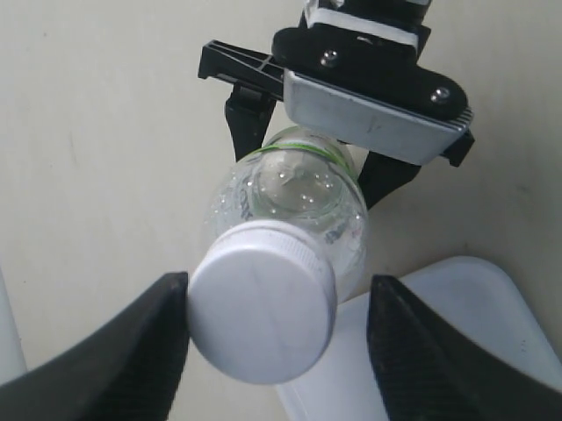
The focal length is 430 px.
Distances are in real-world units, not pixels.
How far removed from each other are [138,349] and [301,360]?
0.151ft

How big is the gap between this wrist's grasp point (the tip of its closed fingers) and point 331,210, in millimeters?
50

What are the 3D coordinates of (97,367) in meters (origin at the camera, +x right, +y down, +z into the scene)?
(-0.030, 0.029, 0.072)

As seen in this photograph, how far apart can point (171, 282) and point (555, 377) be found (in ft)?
0.97

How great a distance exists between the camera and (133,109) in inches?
15.92

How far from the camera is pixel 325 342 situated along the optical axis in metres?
0.11

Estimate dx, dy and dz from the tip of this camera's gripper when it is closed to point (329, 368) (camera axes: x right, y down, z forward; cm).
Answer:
(3.8, 10.9, 22.4)

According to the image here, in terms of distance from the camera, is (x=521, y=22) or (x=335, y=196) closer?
(x=335, y=196)

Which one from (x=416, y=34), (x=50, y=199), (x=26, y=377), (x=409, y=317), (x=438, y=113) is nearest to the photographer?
(x=26, y=377)

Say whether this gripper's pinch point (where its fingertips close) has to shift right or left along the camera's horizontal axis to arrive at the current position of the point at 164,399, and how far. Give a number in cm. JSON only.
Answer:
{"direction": "left", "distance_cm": 2.8}

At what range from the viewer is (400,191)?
323 millimetres

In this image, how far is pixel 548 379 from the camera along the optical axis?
290 millimetres

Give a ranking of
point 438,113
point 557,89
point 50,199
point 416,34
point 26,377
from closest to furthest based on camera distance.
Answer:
point 26,377
point 438,113
point 416,34
point 557,89
point 50,199

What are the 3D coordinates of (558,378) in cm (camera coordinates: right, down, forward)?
(18.4, 12.4, 28.8)

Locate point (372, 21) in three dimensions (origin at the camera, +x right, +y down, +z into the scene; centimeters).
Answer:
(4.2, -7.6, 19.4)

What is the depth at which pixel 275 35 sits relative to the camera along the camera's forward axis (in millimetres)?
178

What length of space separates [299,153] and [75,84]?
34.0 centimetres

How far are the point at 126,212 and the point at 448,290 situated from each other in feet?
0.94

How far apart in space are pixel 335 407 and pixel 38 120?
39.0 cm

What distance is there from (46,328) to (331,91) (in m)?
0.42

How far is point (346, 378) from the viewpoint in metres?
0.34

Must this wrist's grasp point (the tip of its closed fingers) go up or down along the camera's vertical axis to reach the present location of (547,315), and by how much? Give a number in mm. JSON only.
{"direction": "down", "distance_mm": 51}

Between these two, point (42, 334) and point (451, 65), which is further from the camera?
point (42, 334)

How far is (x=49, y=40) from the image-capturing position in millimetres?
436

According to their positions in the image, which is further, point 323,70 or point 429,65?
point 429,65

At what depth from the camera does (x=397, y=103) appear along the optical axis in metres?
0.16

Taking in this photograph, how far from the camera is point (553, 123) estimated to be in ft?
0.94
